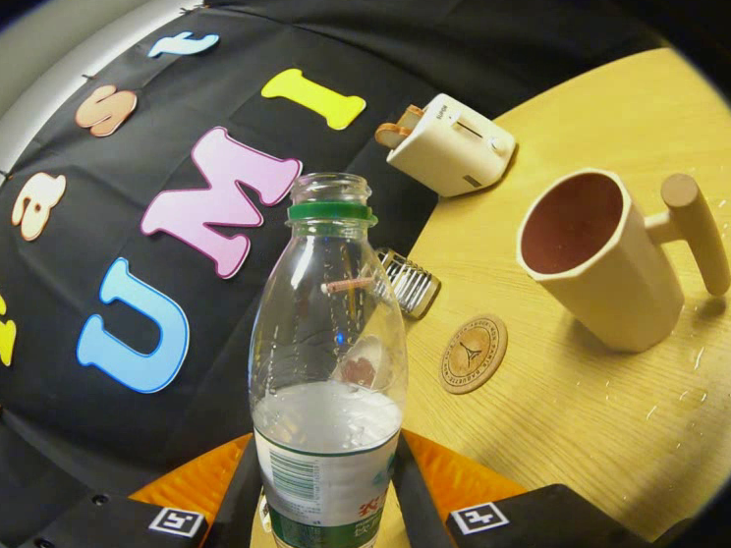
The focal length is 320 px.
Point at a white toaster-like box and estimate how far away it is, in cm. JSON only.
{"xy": [451, 144], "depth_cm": 39.9}
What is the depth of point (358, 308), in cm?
10.4
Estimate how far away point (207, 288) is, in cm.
67.6
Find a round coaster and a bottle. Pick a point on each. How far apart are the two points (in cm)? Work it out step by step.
Round coaster: pixel (473, 354), depth ≈ 30.7 cm
Bottle: pixel (328, 370), depth ≈ 10.2 cm
Gap across the image ≈ 14.9 cm
Depth gap = 30.7 − 10.2 = 20.5 cm
Straight-line distance = √(gap across the image² + depth gap²) = √(14.9² + 20.5²) = 25.3 cm
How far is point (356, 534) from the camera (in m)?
0.108
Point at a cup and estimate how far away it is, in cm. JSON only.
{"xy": [603, 257], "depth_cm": 10.3}
